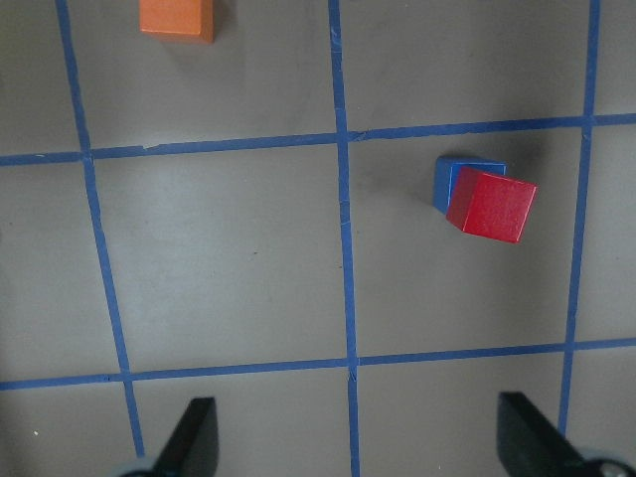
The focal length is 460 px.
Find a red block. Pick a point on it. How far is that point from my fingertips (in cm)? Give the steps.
Where the fingertips would meet: at (354, 404), depth ≈ 16.0 cm
Red block: at (491, 204), depth ≈ 36.4 cm
Forward = object depth - fingertip depth = 36.4 - 16.0 = 20.4 cm
Right of the fingertips ≈ 12.3 cm
Down from the fingertips ≈ -8.5 cm
Total distance = sqrt(forward^2 + right^2 + down^2) = sqrt(20.4^2 + 12.3^2 + (-8.5)^2) = 25.3 cm
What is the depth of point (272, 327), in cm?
49.2
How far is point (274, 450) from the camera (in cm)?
53.0
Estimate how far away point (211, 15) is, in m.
0.40
